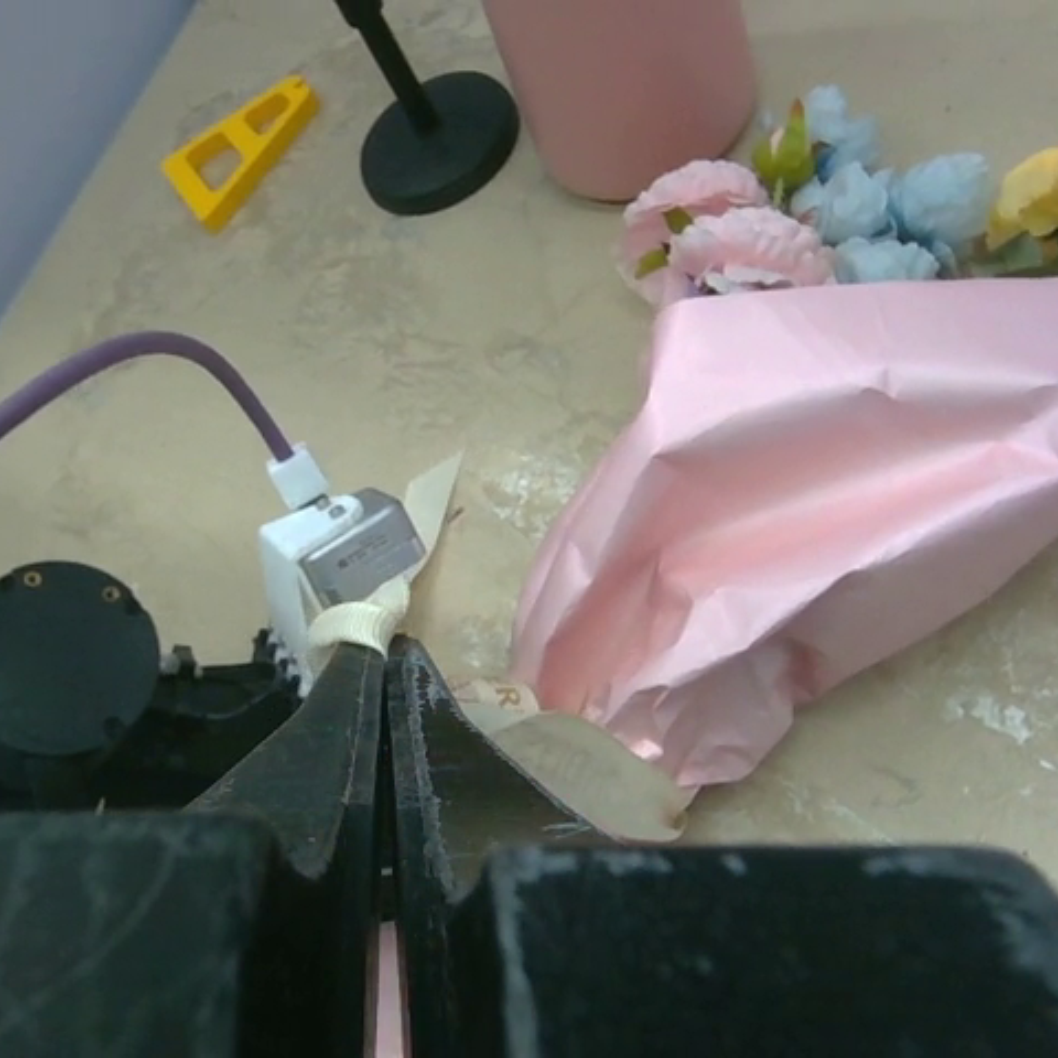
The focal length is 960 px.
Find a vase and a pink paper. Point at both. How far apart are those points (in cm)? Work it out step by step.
Vase: pixel (633, 82), depth ≈ 46.7 cm
Pink paper: pixel (887, 428), depth ≈ 31.7 cm
Gap in the image plane ≈ 19.3 cm
Depth gap = 46.7 - 31.7 = 15.0 cm
Distance = √(gap in the image plane² + depth gap²) = √(19.3² + 15.0²) = 24.4 cm
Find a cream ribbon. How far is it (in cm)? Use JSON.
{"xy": [607, 783], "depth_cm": 33.5}
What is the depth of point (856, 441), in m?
0.322
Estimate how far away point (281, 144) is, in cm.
69.9
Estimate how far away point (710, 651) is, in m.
0.319
